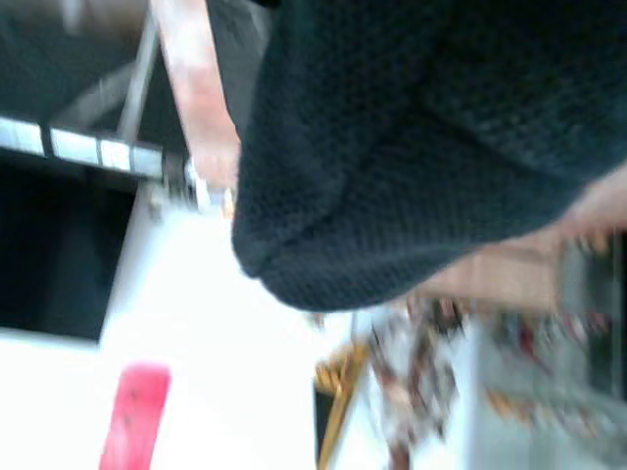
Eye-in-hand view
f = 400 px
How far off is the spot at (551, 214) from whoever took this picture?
2.8 inches

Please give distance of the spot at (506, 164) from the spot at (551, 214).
0.7 inches

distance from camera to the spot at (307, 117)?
2.7 inches

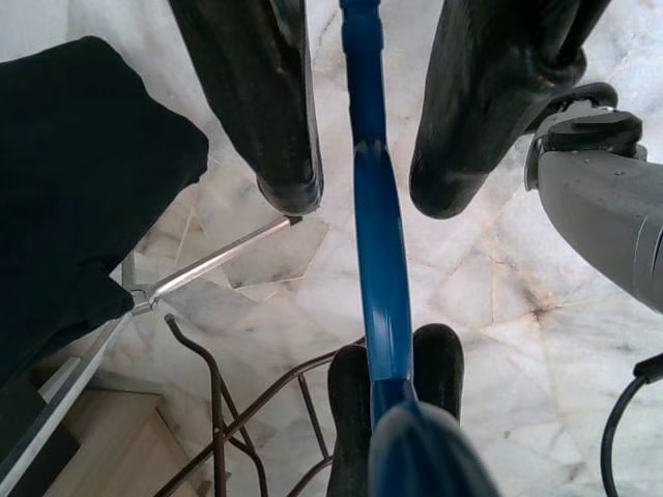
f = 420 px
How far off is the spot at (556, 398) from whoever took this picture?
34.5 inches

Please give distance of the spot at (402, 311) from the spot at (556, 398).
38.2 inches

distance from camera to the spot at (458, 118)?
2.6 inches

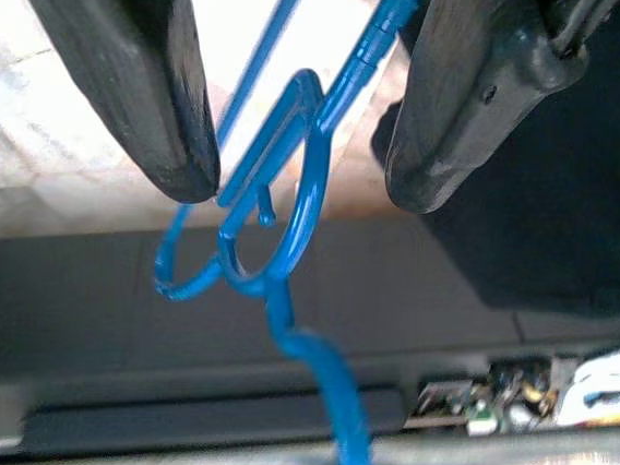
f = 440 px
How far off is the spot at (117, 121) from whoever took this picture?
2.6 inches

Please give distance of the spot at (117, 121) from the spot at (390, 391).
37.4 inches

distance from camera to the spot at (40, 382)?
32.4 inches

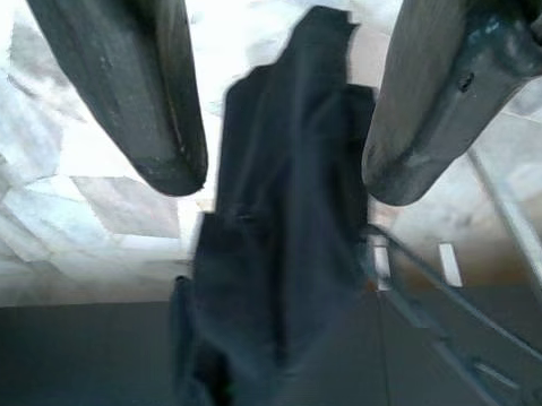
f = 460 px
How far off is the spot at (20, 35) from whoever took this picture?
37.5 inches

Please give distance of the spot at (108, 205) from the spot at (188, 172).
50.5 inches

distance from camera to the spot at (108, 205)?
50.9 inches

